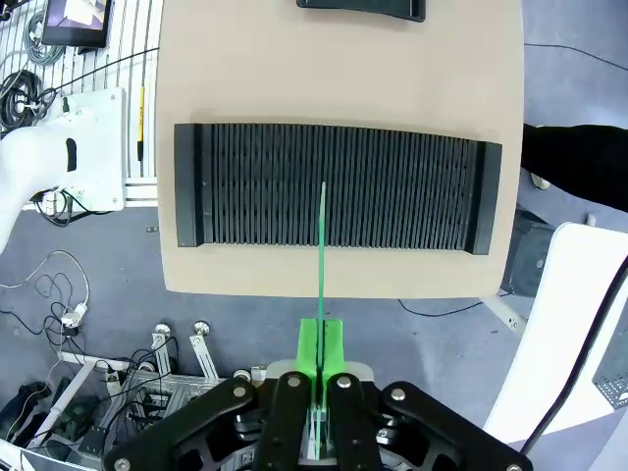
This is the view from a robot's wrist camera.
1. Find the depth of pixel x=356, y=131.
It's about 48.3 centimeters away.
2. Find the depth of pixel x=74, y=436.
It's about 149.4 centimeters away.
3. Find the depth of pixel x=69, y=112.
It's about 54.5 centimeters away.
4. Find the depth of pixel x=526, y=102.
It's about 130.2 centimeters away.
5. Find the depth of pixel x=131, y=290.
It's about 150.6 centimeters away.
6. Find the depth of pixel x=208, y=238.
It's about 51.3 centimeters away.
